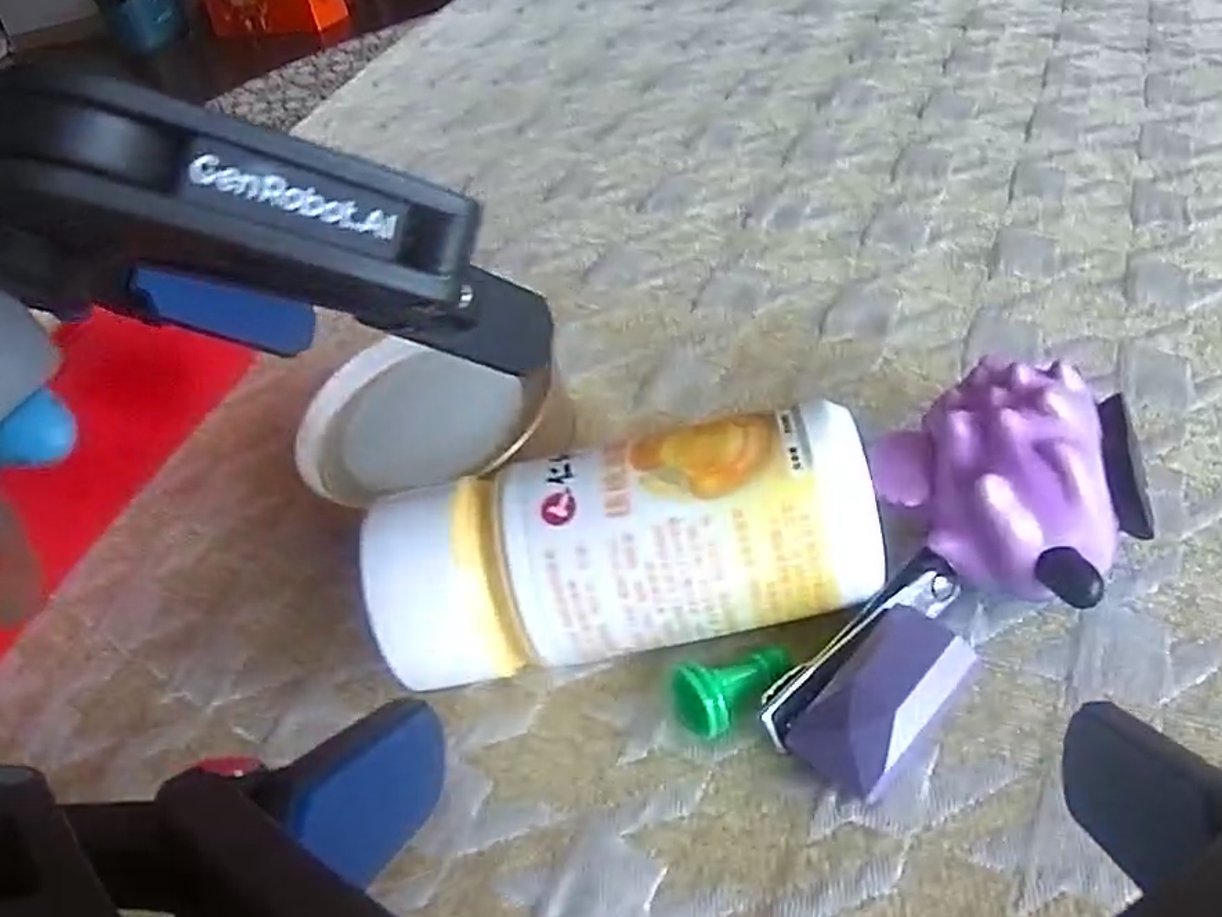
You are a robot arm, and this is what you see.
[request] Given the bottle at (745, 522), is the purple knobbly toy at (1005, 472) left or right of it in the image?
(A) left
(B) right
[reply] B
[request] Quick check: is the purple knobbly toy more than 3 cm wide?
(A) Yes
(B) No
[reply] A
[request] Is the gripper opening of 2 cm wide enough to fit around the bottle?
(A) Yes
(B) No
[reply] B
